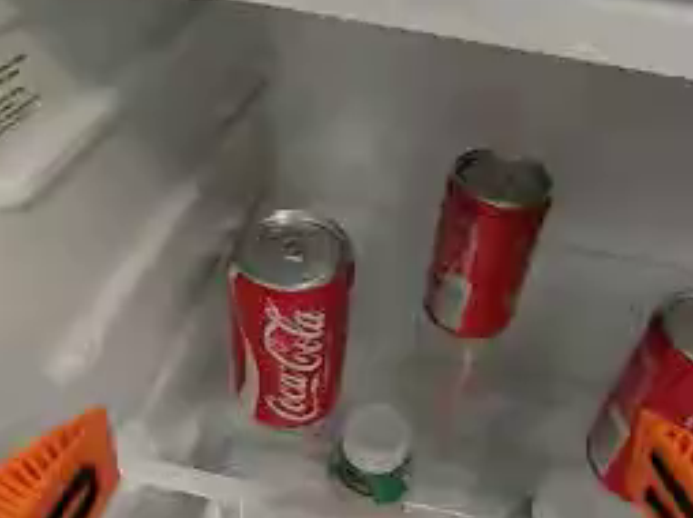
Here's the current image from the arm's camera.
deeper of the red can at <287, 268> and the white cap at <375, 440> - the white cap
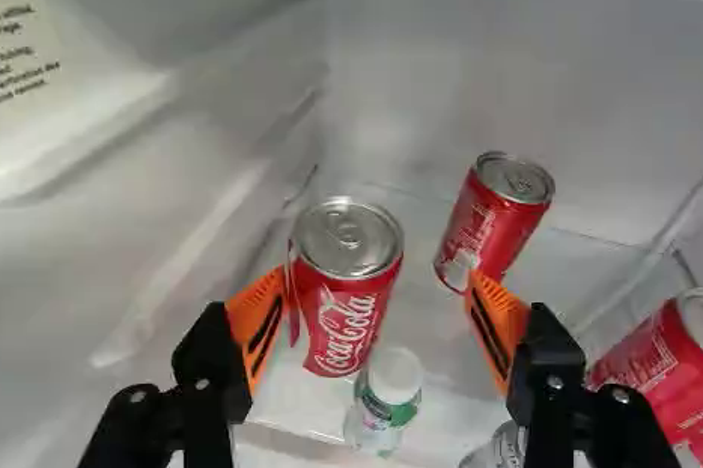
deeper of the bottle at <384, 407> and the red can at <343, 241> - the bottle
